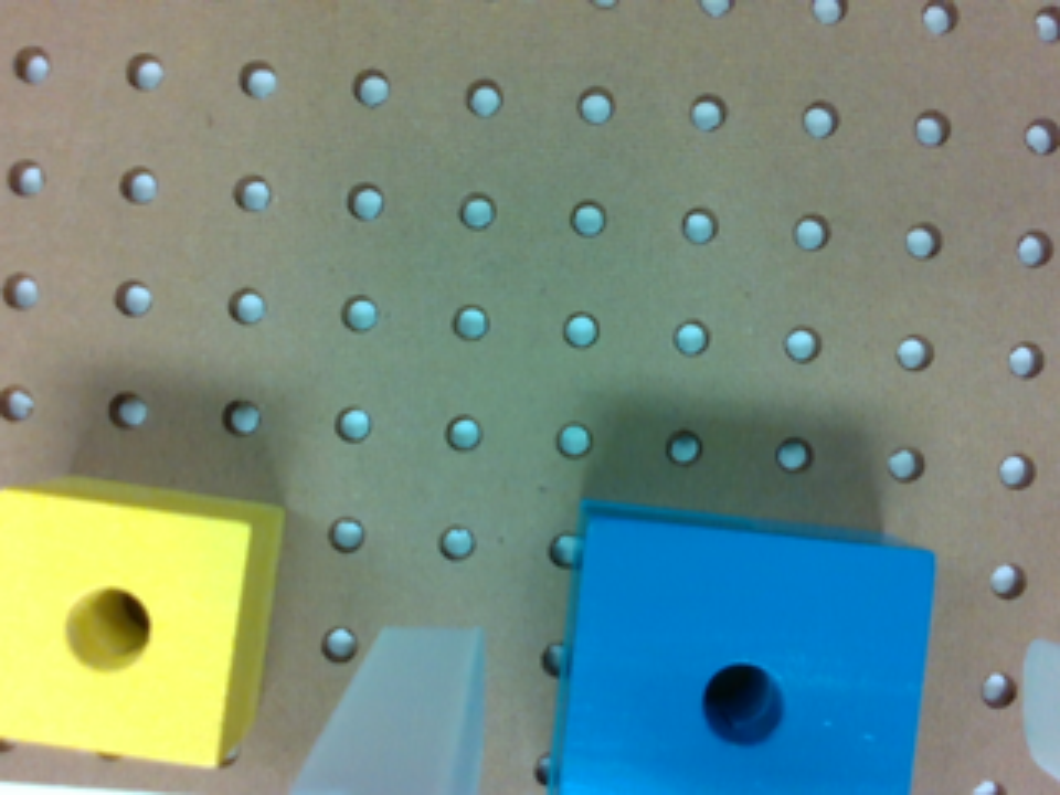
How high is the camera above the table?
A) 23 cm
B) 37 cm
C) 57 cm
A
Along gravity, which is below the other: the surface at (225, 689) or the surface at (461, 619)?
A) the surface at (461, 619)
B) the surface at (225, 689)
A
